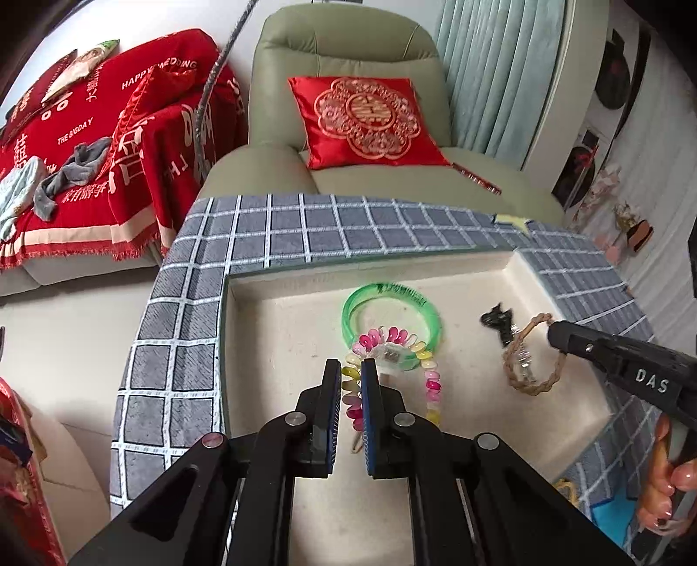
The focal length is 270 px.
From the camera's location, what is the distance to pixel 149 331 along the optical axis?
173 mm

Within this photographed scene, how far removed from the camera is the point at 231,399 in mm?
140

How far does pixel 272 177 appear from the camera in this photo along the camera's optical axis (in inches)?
18.36

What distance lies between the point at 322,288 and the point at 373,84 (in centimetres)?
78.5

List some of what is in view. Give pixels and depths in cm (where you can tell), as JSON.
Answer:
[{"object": "green bangle", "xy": [394, 292]}, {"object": "red cushion", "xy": [367, 122], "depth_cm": 61.9}, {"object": "black clip", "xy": [497, 319], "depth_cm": 20.8}, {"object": "yellow bracelet", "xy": [567, 490]}, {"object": "cream tray", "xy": [279, 279], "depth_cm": 20.0}, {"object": "green armchair", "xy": [349, 53]}]

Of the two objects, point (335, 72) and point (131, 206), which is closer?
point (131, 206)

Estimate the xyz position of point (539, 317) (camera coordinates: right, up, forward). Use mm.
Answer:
(137, -14, 161)

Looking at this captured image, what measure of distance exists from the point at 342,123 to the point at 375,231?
0.502m

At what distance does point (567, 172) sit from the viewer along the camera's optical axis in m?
1.047

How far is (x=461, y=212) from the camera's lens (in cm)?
35.2

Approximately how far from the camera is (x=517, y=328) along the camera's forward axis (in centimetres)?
22.4

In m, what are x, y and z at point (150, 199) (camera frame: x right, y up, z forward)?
(-0.525, 0.257, 0.524)

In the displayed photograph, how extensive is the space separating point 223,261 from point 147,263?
758mm

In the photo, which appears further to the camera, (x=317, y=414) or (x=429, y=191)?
(x=429, y=191)

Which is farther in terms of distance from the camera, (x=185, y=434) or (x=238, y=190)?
(x=238, y=190)

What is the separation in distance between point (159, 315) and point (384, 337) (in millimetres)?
185

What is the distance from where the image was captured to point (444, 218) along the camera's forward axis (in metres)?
0.333

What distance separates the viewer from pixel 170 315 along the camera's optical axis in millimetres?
189
